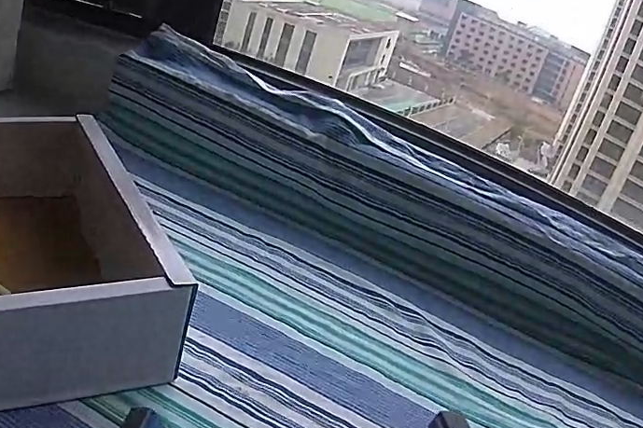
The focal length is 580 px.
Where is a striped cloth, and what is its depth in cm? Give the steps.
Position in the image: (304, 158)
Edges: (452, 296), (506, 188)
Apparent size = √((506 − 452)² + (296 − 188)²) = 121 px
Real size ≈ 15.0 cm
Depth = focal length × real size ÷ apparent size = 580 × 15.0 ÷ 121 = 71.9 cm
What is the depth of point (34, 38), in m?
0.82
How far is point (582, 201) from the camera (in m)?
0.74
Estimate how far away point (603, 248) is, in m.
0.64
